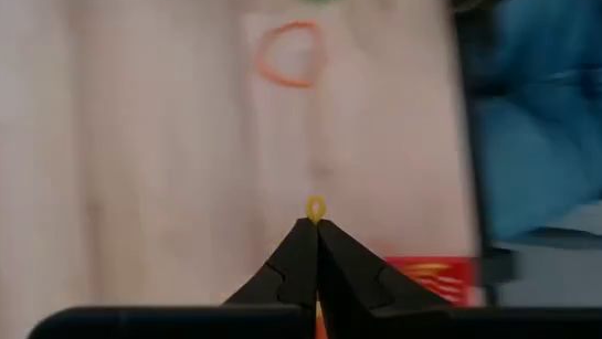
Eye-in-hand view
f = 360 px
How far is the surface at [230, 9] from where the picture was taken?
0.304 m
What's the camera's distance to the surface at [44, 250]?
0.261 m
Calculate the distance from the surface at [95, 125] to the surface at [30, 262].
0.115 m
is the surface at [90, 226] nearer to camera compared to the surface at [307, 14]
Yes
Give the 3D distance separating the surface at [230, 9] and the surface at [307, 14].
0.068 m
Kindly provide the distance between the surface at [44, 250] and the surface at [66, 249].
0.016 m
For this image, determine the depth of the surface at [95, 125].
0.275 m
